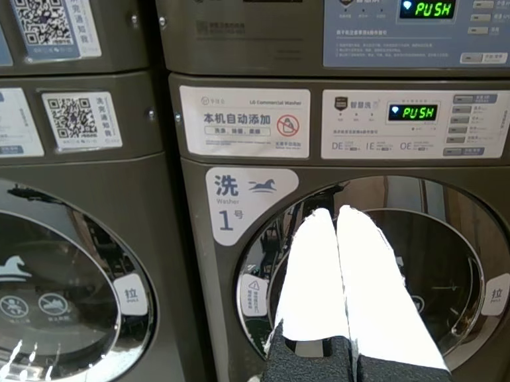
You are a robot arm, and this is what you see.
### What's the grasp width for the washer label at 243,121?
10.1 cm.

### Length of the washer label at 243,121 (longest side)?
18.8 cm.

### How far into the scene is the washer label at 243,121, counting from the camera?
63.5 cm.

